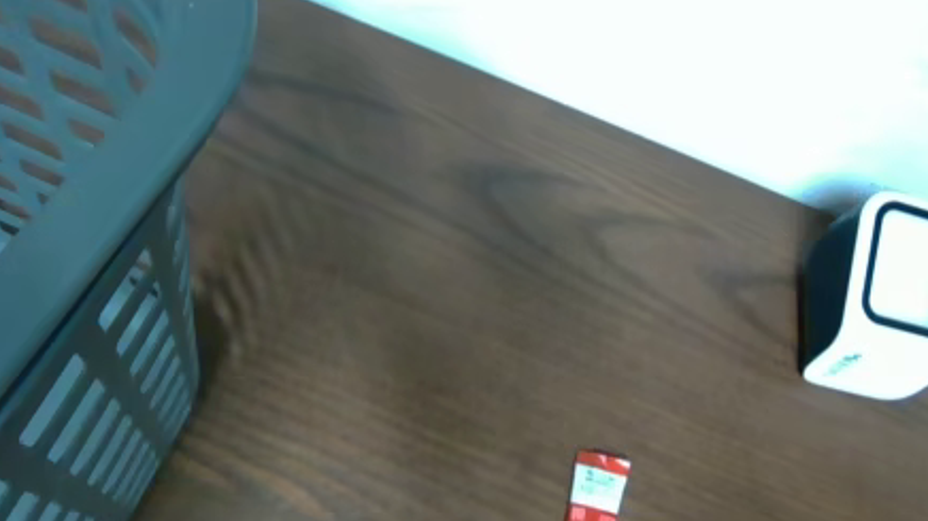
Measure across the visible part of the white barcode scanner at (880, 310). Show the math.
Real size ≈ 13.9 cm
Endpoints: (870, 395), (895, 195)
Size in pixels = √((895 - 870)² + (395 - 195)²) = 202 px
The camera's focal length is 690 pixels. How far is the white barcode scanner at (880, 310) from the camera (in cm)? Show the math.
Distance = focal length · real size / size in pixels = 690 · 13.9 / 202 = 47.5 cm
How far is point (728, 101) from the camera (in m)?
0.497
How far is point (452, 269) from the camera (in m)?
0.463
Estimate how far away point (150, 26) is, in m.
0.191
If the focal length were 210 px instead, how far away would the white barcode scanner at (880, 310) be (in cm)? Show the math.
Distance = focal length · real size / size in pixels = 210 · 13.9 / 202 = 14.5 cm
